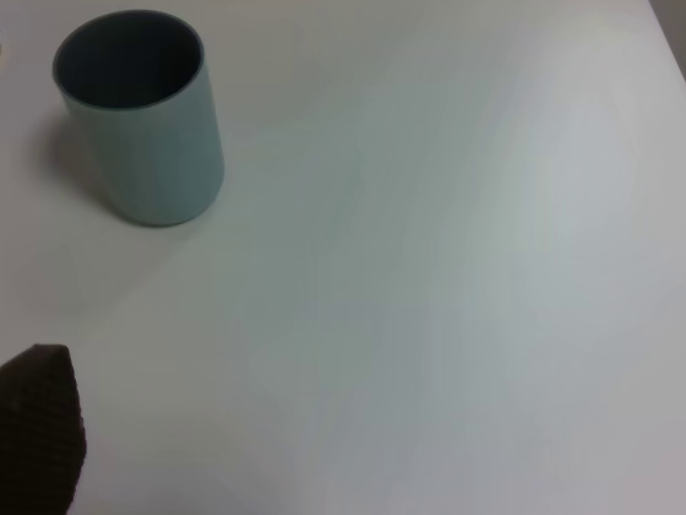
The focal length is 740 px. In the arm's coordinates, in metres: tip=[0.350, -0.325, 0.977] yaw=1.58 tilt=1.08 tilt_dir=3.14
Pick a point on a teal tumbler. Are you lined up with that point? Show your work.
Teal tumbler: at (146, 117)
Going straight down, the gripper lands: below the picture
Error right in the picture: about -0.095 m
Error up in the picture: about 0.182 m
Picture right, in the arm's axes = (cos(yaw), sin(yaw)) = (cos(1.58), sin(1.58)) = (-0.009, 1.000)
Picture up, in the arm's axes = (-sin(yaw), cos(yaw)) = (-1.000, -0.009)
Move = error right * picture right + error up * picture up = -0.095 * (-0.009, 1.000) + 0.182 * (-1.000, -0.009) = (-0.181, -0.097) m
New position = tip + move = (0.350, -0.325) + (-0.181, -0.097) = (0.169, -0.422) m
Distance to move = sqrt((-0.181)^2 + (-0.097)^2) = 0.205 m
Lined up (within 0.02 m)? 0.205 >= 0.02, so no
